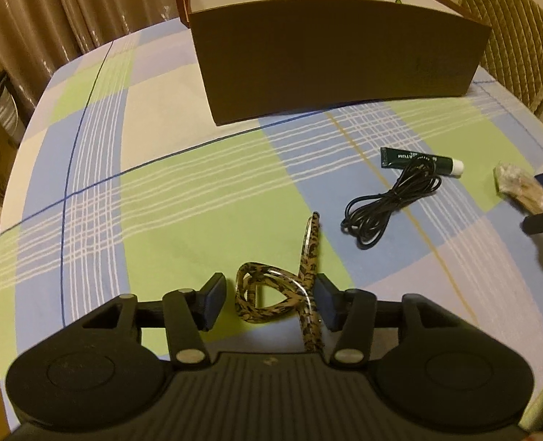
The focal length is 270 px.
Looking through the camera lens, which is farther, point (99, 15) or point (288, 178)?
point (99, 15)

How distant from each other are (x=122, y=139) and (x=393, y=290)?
0.295 metres

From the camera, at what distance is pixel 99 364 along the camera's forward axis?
5.0 centimetres

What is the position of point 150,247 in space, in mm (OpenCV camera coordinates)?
(-92, 21, 192)

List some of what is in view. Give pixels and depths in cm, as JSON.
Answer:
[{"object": "box", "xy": [334, 62], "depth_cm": 21.5}]

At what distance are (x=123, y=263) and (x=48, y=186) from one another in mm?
165

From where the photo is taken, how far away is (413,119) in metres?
0.253

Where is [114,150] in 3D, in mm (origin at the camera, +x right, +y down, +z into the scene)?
(-168, -75, 249)

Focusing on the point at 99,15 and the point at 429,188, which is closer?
the point at 429,188

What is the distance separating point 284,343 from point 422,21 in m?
0.299

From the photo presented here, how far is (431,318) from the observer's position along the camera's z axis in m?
0.080

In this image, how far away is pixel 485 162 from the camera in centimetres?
21.9

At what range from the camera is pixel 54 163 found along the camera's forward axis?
24.9 centimetres

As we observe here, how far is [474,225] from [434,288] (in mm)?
75

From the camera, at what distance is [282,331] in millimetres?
156

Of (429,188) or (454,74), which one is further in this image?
(454,74)

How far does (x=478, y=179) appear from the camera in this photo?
20.8cm

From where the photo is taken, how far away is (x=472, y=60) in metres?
0.220
